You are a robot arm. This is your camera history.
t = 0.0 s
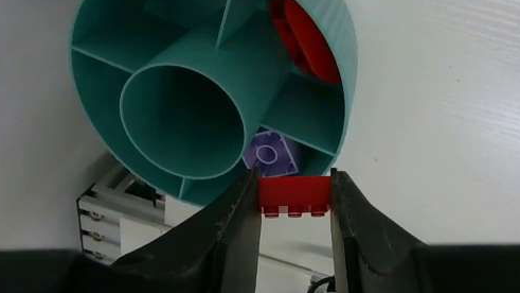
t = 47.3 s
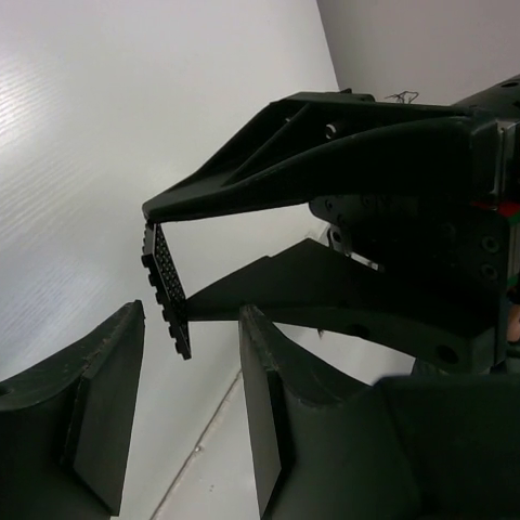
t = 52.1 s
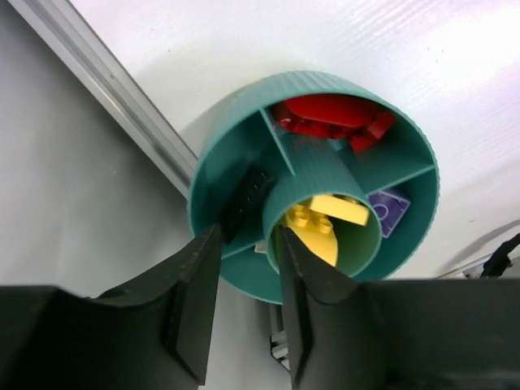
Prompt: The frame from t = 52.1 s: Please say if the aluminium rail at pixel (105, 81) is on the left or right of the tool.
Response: left

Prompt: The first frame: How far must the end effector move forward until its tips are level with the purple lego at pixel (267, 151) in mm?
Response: 64 millimetres

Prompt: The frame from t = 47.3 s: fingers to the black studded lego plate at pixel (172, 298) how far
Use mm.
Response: 28 millimetres

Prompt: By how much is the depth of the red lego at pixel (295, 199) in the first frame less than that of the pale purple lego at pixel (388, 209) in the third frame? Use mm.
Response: 80 millimetres

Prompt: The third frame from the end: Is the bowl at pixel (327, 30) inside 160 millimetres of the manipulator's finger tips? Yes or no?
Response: yes

